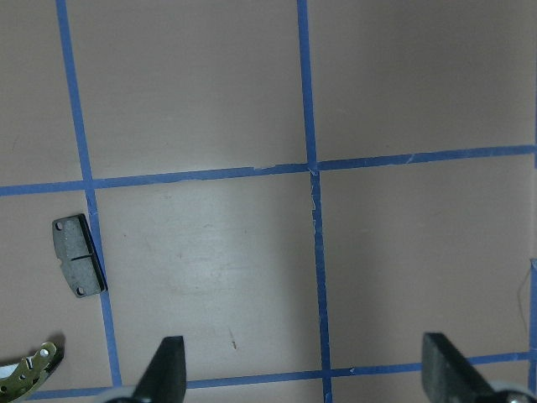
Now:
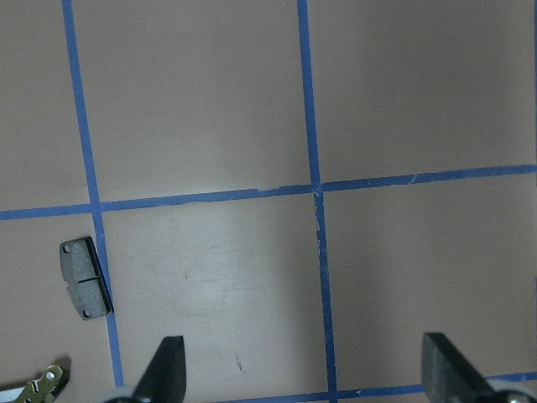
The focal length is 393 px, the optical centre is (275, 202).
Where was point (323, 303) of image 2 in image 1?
[318, 283]
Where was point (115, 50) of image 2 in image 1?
[107, 22]
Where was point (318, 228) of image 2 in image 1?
[314, 208]
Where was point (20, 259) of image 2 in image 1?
[12, 235]
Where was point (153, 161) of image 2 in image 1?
[147, 138]
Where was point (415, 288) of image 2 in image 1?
[410, 268]
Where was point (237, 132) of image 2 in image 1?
[232, 108]
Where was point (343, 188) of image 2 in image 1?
[340, 167]
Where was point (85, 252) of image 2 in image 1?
[78, 229]
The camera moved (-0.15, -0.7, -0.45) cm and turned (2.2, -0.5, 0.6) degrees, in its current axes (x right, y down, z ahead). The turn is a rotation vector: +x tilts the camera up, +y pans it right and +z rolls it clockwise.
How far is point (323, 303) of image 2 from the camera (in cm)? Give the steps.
Match in image 1: (318, 283)
Lens distortion: small
Without the rotation = (318, 283) rotated by (-2.2, 0.5, -0.6) degrees = (323, 298)
Parallax in y = 298 − 303 = -5 px, too small to triangulate
Depth by eye ≈ 44.9 cm
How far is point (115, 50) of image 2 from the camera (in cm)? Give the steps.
Match in image 1: (107, 22)
Lens distortion: small
Without the rotation = (107, 22) rotated by (-2.2, 0.5, -0.6) degrees = (112, 42)
Parallax in y = 42 − 50 = -8 px, too small to triangulate
Depth by eye ≈ 40.1 cm
